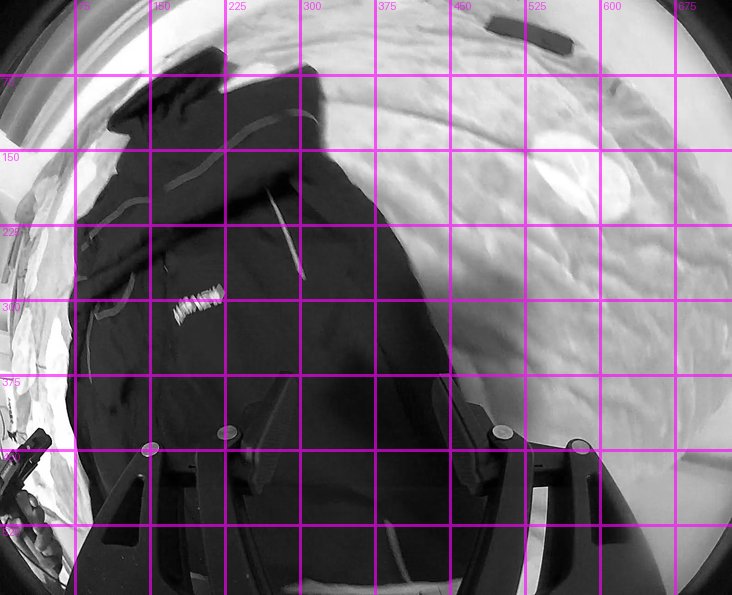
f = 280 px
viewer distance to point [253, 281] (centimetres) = 21.6
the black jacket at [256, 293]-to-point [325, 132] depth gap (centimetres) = 5.4
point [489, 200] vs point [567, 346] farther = point [489, 200]
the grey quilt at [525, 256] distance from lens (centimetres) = 20.0
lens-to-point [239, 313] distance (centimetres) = 20.5
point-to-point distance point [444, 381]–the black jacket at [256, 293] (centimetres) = 16.2
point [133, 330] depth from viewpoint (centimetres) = 24.0
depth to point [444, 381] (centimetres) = 10.4
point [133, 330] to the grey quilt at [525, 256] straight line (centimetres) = 39.8
